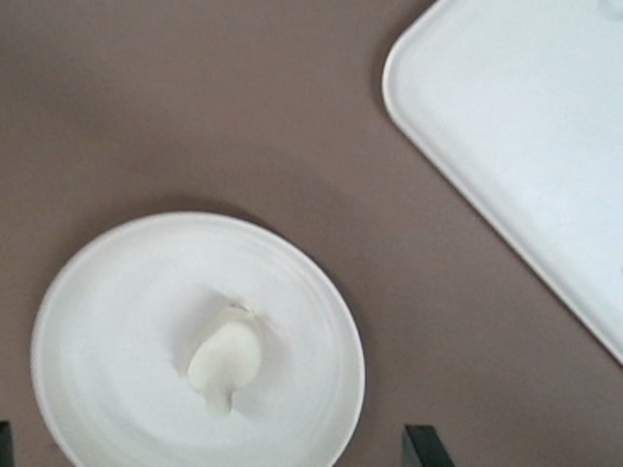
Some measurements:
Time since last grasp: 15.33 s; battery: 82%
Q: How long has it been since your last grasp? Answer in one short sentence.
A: It has been 15.33 s since my last grasp.
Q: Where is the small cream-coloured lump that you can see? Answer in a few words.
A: On the round white plate
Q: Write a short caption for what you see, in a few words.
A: Pale lump on a white plate
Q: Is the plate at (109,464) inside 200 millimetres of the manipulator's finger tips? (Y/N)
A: N
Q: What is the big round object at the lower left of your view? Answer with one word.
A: Plate
